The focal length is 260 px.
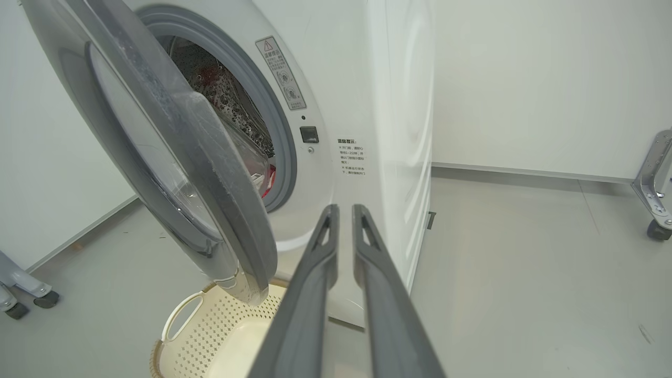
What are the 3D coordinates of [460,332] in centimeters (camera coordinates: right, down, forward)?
(26.3, 26.2, 54.2)

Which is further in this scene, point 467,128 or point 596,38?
point 467,128

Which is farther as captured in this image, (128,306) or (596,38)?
(128,306)

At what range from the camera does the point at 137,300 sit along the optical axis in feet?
2.445

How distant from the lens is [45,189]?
2.788 ft

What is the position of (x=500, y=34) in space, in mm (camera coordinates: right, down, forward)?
(404, -424, 621)

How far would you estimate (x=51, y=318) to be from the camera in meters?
0.728

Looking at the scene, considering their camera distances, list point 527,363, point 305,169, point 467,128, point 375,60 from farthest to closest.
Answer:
point 467,128 > point 527,363 > point 305,169 > point 375,60

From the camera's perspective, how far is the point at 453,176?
1.000 m

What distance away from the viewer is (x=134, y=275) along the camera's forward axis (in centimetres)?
83.2

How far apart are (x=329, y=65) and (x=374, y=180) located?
0.427 feet

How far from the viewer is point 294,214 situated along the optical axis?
428 mm

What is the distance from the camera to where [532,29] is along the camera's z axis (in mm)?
590

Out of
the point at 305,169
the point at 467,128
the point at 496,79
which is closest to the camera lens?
the point at 305,169

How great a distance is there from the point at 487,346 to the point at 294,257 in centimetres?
42.6

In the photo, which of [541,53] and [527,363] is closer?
[527,363]

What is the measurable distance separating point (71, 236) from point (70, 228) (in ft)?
0.101

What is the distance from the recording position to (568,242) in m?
0.674

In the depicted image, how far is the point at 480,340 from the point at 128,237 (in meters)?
1.232

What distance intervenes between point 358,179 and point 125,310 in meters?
0.813

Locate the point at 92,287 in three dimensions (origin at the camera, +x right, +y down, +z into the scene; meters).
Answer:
(-0.789, 0.259, 0.815)

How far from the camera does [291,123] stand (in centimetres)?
32.7

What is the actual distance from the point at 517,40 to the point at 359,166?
63.1 cm
